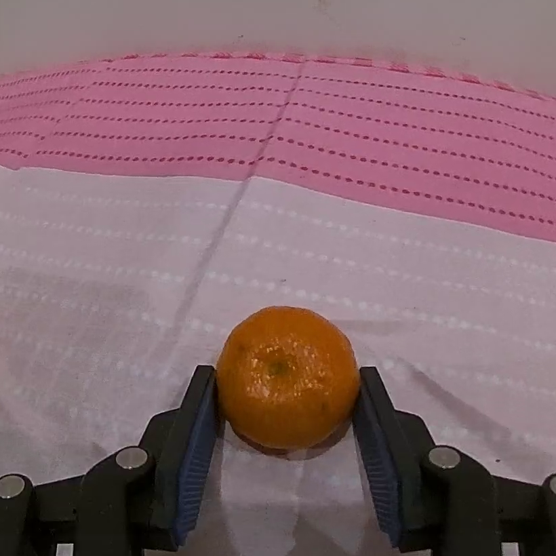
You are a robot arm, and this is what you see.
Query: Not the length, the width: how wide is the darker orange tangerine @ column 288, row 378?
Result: 4.1 cm.
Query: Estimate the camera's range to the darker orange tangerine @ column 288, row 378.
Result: 11.2 cm.
